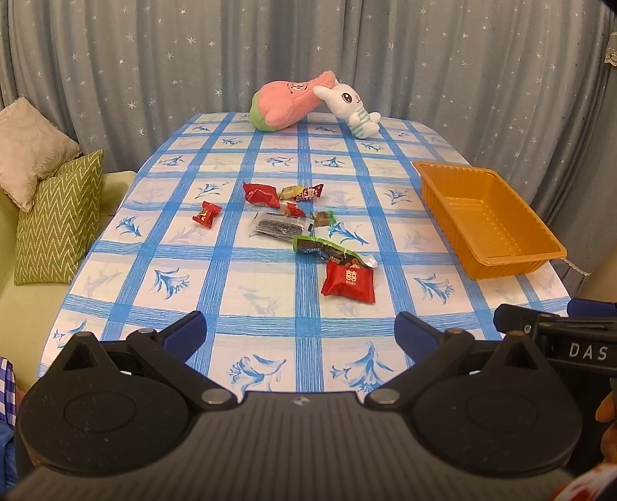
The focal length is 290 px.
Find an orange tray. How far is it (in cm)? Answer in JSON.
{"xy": [496, 235], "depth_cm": 43.4}
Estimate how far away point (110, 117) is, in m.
0.865
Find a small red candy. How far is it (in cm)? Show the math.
Pixel: (255, 194)
Opposite edges: (245, 192), (278, 197)
Apparent span = √((278 − 245)² + (197 − 192)²) = 33 px
Real span ≈ 5.3 cm
Depth = focal length × real span / apparent span = 290 × 5.3 / 33 = 46.6 cm
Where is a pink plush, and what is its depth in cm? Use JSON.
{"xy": [279, 103], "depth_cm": 62.9}
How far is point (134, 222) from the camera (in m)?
0.421
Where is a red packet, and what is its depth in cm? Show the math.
Pixel: (350, 282)
Opposite edges: (347, 297), (352, 267)
Apparent span = √((352 − 347)² + (297 − 267)²) = 30 px
Real span ≈ 3.6 cm
Depth = focal length × real span / apparent span = 290 × 3.6 / 30 = 34.8 cm
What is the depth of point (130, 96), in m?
0.780
